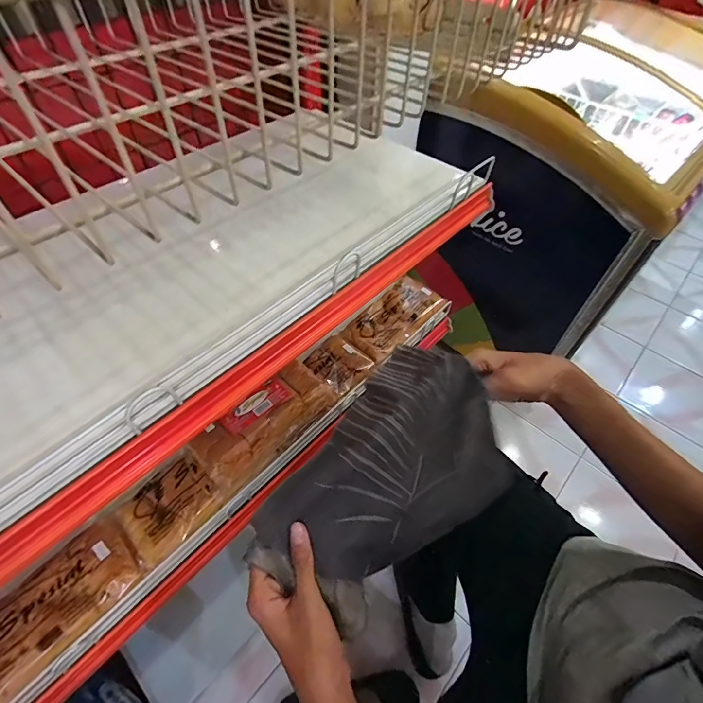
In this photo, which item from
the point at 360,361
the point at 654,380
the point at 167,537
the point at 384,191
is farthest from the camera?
the point at 654,380

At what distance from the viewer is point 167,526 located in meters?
0.525

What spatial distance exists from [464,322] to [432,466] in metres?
0.834

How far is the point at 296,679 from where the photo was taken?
0.343 metres

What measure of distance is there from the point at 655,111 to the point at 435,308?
1176 millimetres

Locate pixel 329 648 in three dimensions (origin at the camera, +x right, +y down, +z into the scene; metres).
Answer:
(-0.020, 0.271, 0.356)

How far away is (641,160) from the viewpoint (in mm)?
1076

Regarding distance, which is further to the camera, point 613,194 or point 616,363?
point 616,363

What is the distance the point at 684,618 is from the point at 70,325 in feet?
2.304

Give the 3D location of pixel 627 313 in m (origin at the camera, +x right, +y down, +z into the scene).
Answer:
(1.101, -0.152, 1.549)

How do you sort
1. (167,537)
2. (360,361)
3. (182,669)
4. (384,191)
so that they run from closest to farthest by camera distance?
1. (167,537)
2. (384,191)
3. (360,361)
4. (182,669)

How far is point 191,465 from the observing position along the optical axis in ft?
1.864

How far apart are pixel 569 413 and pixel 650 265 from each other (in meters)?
1.634

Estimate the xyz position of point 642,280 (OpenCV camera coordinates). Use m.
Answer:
(1.220, -0.299, 1.631)

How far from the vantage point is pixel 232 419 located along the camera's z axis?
55.2 cm

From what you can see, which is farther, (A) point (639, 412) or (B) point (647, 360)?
(B) point (647, 360)

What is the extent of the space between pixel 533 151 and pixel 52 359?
2.969 feet

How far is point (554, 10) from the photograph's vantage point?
1.165 metres

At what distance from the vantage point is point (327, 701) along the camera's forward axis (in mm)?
335

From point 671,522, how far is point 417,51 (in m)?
0.681

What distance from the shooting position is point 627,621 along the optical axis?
42.0 cm

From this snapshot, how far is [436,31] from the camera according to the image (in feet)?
1.665
